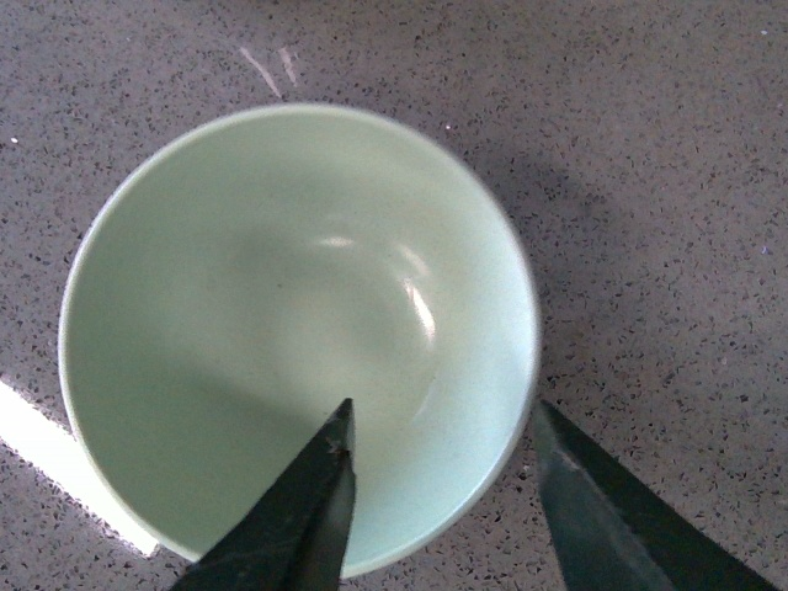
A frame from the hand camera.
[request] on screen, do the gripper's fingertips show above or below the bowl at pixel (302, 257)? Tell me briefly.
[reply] The gripper's fingertips appear below the bowl at pixel (302, 257) in the 2D image.
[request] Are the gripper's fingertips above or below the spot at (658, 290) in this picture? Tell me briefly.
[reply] In the picture, the gripper's fingertips are below the spot at (658, 290).
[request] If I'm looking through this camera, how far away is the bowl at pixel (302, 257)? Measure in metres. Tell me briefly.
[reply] Estimated at 0.201 m.
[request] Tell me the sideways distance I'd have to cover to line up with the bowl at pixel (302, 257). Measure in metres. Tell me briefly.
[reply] It comes to 0.046 m to the left.
